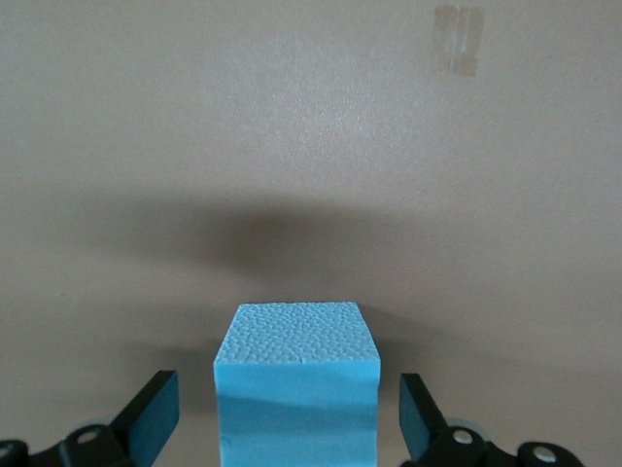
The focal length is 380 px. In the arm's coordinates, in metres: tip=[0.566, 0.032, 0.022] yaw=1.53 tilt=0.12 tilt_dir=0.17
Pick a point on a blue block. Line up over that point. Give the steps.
Blue block: at (296, 389)
Spot straight below the gripper: (290, 380)
Gap right in the picture ≈ 0.004 m
Gap up in the picture ≈ 0.018 m (measured parallel to the ground, though from here the point appears below the landing spot)
Picture right, in the arm's axes = (cos(yaw), sin(yaw)) = (cos(1.53), sin(1.53)) = (0.041, 0.999)
Picture up, in the arm's axes = (-sin(yaw), cos(yaw)) = (-0.999, 0.041)
Move = gap right * picture right + gap up * picture up = 0.004 * (0.041, 0.999) + 0.018 * (-0.999, 0.041) = (-0.018, 0.005) m
Target = tip + move = (0.566, 0.032) + (-0.018, 0.005) = (0.548, 0.037) m
Length of the move = sqrt((-0.018)^2 + 0.005^2) = 0.019 m
Lined up already (within 0.02 m)? 0.019 < 0.02, so yes
